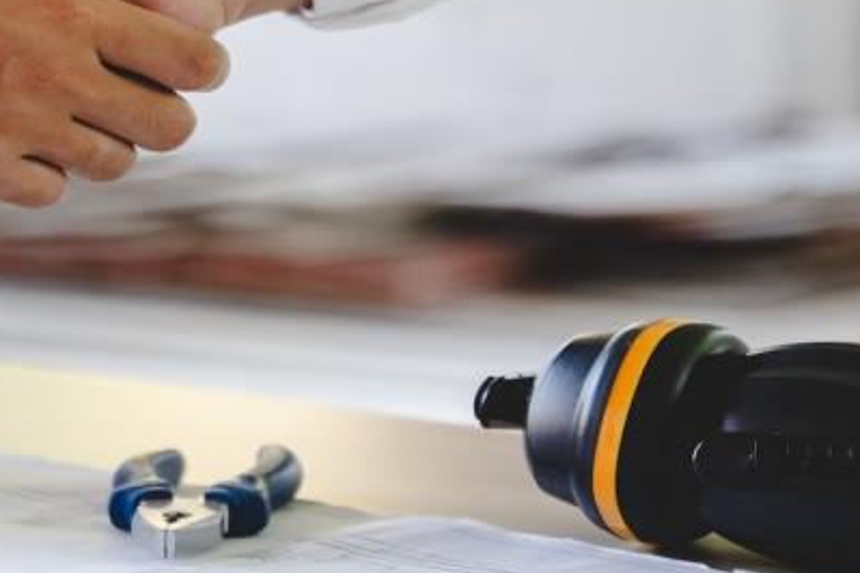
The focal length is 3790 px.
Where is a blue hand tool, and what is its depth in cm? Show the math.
Position in the image: (201, 511)
Edge pixels: (108, 511), (300, 490)
Span in pixels = sqrt((300 - 108)^2 + (511 - 490)^2) = 193 px
Actual span ≈ 5.8 cm
Distance from the camera = focal length * actual span / span in pixels = 3790 * 5.8 / 193 = 113.9 cm
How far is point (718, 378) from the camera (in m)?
1.103
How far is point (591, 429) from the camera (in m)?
1.107
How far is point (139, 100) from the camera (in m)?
1.458
